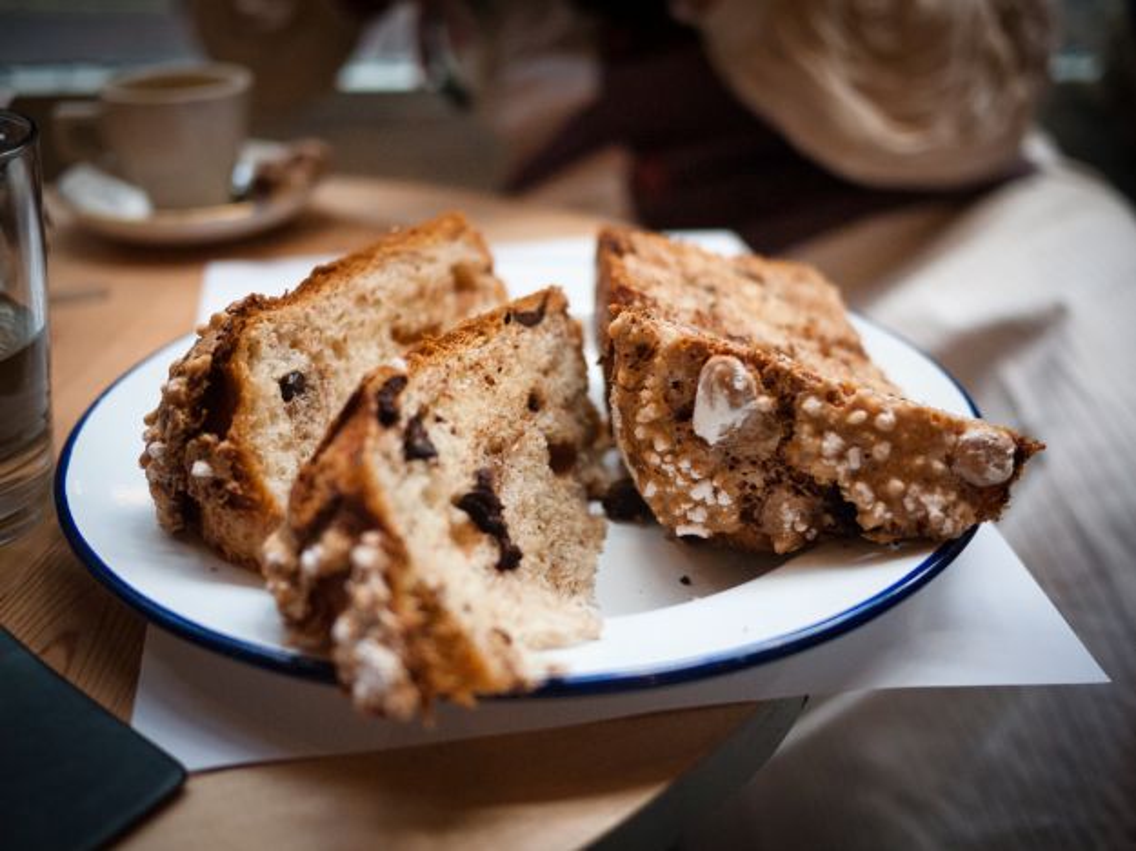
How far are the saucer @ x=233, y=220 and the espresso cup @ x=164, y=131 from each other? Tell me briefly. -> The distance is about 5.0 cm.
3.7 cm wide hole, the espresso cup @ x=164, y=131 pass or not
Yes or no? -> No
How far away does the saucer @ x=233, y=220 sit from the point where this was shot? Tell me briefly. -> That's 70.8 cm.
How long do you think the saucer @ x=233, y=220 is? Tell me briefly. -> I'd guess 12.5 cm.
